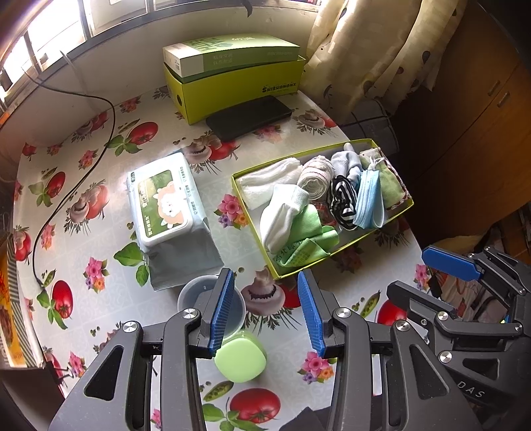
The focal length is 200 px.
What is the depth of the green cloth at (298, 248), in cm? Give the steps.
Actual size ≈ 6.9 cm
Edges: (281, 266), (322, 225)
Apparent size = √((322 − 281)² + (266 − 225)²) = 58 px
Distance from the camera = focal length × actual size / apparent size = 200 × 6.9 / 58 = 23.8 cm
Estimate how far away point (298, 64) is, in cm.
33.8
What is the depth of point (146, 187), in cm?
22.0
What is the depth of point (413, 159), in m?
0.775
